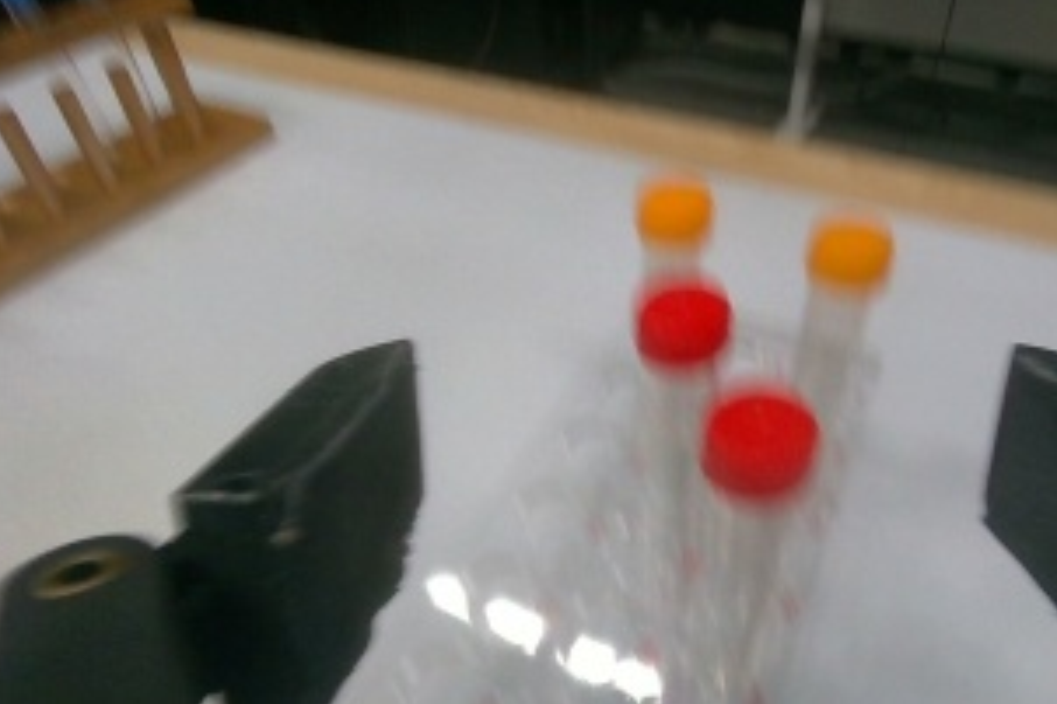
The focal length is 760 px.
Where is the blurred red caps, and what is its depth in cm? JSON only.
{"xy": [761, 443], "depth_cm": 12.9}
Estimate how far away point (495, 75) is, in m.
1.666
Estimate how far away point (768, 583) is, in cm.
16.0
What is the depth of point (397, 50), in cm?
163.8
